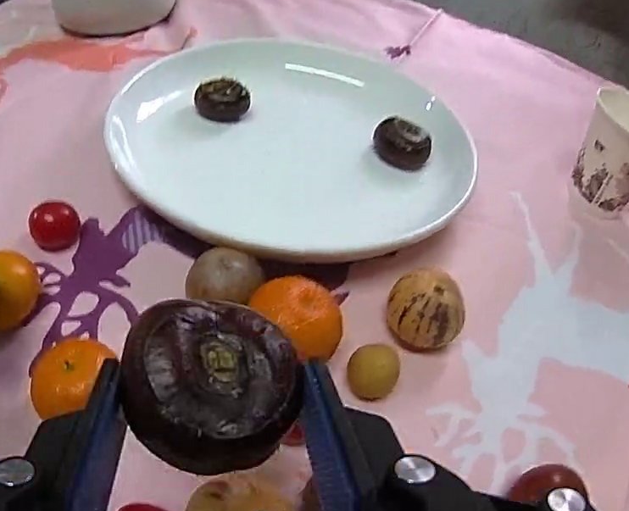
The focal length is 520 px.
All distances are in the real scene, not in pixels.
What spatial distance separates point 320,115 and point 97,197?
0.184m

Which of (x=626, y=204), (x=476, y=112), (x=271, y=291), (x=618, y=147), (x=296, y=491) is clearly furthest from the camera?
(x=476, y=112)

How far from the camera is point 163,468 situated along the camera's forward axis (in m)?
0.207

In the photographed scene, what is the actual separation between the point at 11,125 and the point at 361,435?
383 mm

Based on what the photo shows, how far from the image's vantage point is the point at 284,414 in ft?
0.368

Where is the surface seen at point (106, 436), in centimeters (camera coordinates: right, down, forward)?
(-3.9, 3.5, 9.0)

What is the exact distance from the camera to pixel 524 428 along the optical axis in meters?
0.244

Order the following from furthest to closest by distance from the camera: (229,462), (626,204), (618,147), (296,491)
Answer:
(626,204)
(618,147)
(296,491)
(229,462)

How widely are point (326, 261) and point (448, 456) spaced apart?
4.70 inches

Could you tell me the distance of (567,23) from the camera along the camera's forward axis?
891 mm

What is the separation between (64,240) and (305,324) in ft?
0.502

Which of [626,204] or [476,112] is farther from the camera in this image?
[476,112]

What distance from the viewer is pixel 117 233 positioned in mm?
294

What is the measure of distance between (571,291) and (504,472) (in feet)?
0.455

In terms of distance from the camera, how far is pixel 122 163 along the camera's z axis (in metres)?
0.291

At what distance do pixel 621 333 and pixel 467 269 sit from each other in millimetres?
114

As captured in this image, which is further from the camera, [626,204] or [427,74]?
[427,74]

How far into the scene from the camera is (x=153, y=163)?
0.333 meters

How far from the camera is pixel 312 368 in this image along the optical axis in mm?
115

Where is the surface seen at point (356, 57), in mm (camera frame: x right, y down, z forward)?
(41, -170, 430)

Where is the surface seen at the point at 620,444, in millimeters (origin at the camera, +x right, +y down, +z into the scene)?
(173, 101, 237)

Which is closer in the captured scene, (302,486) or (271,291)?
(302,486)

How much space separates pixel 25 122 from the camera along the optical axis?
357 mm
